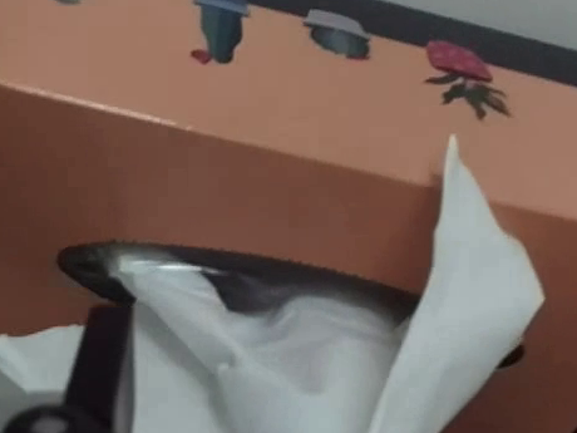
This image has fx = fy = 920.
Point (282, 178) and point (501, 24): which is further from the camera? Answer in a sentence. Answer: Point (501, 24) is further.
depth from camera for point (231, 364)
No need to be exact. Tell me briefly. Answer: Roughly 24 centimeters.
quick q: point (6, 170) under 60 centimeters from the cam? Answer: yes
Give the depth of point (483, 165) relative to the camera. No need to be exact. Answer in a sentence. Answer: It's roughly 29 centimeters from the lens.
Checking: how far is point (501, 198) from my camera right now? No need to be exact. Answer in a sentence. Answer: I'd say 28 centimeters.
